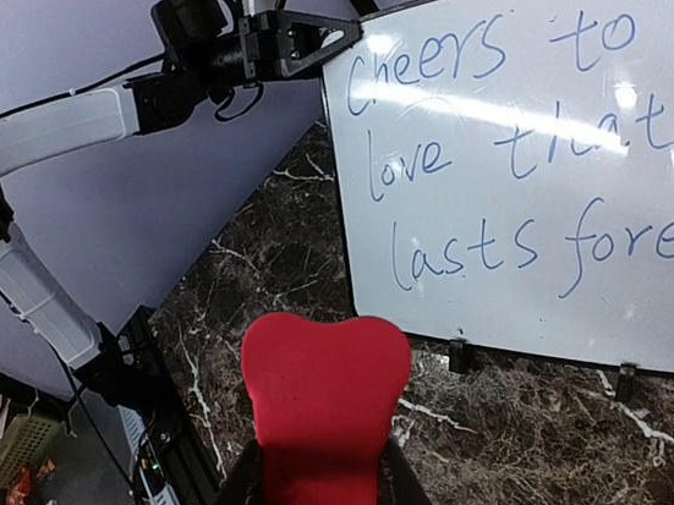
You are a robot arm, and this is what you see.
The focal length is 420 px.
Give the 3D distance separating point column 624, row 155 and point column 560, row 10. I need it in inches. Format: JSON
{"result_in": 4.3}
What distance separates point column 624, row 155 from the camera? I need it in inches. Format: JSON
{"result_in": 9.2}
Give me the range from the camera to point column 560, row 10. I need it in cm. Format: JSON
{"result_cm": 22.8}
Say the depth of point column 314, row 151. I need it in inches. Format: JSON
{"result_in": 26.9}
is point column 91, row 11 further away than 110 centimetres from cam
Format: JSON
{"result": false}
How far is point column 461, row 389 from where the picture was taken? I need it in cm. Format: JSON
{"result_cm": 35.8}
